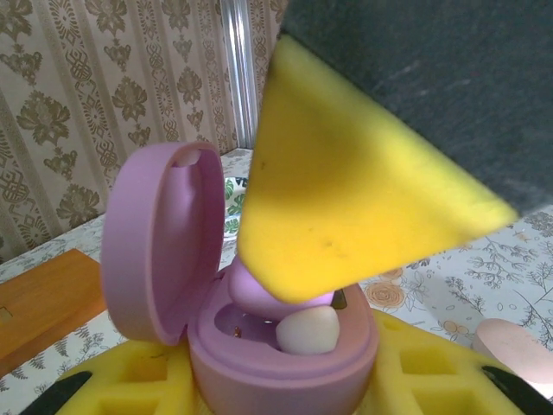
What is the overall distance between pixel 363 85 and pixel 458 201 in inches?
0.65

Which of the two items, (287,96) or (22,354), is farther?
(22,354)

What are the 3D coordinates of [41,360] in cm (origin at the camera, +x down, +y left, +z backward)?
(13.4, 20.8, -29.2)

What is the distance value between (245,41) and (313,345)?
78.4 cm

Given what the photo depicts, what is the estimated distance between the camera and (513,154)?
35 mm

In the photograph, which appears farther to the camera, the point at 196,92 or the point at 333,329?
the point at 196,92

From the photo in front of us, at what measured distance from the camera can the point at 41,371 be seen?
28.3 centimetres

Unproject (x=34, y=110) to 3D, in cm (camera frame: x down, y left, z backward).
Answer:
(-13.2, 33.1, -44.9)

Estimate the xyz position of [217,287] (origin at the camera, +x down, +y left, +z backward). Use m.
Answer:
(0.019, 0.015, -0.079)

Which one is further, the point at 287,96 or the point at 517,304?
the point at 517,304

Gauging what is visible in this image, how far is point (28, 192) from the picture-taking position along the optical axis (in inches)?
18.13

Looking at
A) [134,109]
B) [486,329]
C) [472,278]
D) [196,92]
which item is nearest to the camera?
[486,329]

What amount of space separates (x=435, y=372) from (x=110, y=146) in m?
0.590

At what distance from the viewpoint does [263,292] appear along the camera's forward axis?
6.3 centimetres

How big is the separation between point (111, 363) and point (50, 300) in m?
0.346

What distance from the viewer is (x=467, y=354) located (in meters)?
0.065

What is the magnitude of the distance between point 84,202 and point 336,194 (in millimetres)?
581

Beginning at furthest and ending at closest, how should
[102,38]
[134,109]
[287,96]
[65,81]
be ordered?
[134,109] > [102,38] > [65,81] > [287,96]

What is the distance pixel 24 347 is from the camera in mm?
291

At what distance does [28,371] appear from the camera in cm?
28.4

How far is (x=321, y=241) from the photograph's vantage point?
48 millimetres

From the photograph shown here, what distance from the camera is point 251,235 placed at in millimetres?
55

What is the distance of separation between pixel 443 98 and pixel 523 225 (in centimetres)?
49.7
